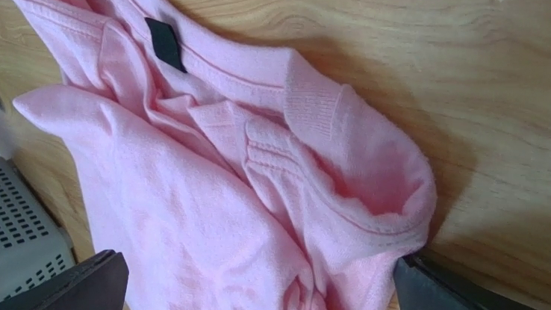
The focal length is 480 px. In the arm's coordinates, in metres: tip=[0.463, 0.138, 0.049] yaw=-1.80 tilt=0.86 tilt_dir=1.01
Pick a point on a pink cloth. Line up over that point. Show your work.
Pink cloth: at (256, 182)
Where the gripper would land: (307, 228)
Offset right in the picture ≈ -0.025 m
Offset up in the picture ≈ 0.006 m
Picture right, in the arm's axes = (cos(yaw), sin(yaw)) = (cos(-1.80), sin(-1.80)) = (-0.227, -0.974)
Picture up, in the arm's axes = (-sin(yaw), cos(yaw)) = (0.974, -0.227)
Move = offset right × picture right + offset up × picture up = -0.025 × (-0.227, -0.974) + 0.006 × (0.974, -0.227) = (0.012, 0.023) m
New position = tip + move = (0.463, 0.138) + (0.012, 0.023) = (0.475, 0.161) m
Length of the move = √(0.012² + 0.023²) = 0.026 m
Lined up already (within 0.02 m)? 0.026 ≥ 0.02, so no
